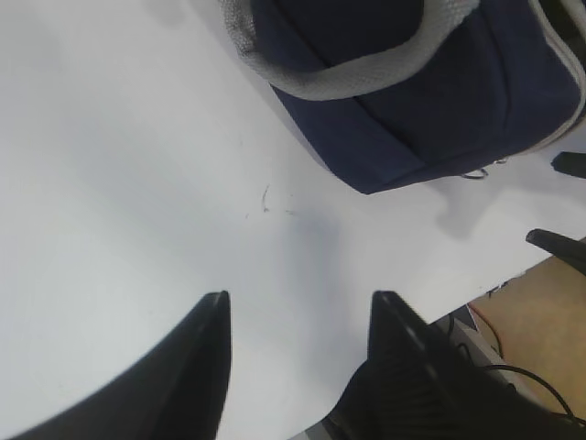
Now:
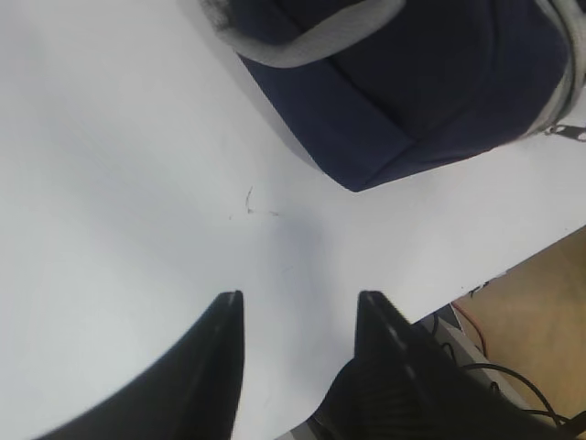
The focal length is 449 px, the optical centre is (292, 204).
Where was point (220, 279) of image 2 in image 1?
[235, 278]
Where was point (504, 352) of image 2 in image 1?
[520, 354]
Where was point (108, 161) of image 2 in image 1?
[125, 161]
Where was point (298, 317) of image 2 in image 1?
[313, 317]
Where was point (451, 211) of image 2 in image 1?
[469, 211]
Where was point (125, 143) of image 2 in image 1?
[143, 142]
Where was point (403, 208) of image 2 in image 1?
[419, 208]
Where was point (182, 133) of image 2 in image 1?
[198, 132]
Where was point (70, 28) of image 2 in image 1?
[88, 29]
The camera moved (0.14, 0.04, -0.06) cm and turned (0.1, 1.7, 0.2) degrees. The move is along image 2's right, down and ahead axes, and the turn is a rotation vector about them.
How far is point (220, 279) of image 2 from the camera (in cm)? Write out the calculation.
Same point in image 1: (235, 278)
Lens distortion: small
With the camera's turn undone = (235, 278) rotated by (-0.1, -1.7, -0.2) degrees = (222, 279)
Disparity in x = 222 − 220 = 2 px, too small to triangulate
Estimated depth ≈ 30.4 cm
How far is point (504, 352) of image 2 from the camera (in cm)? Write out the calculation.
Same point in image 1: (520, 354)
Lens distortion: small
With the camera's turn undone = (520, 354) rotated by (-0.1, -1.7, -0.2) degrees = (504, 352)
Disparity in x = 504 − 504 = 0 px, too small to triangulate
Estimated depth ≈ 175.8 cm
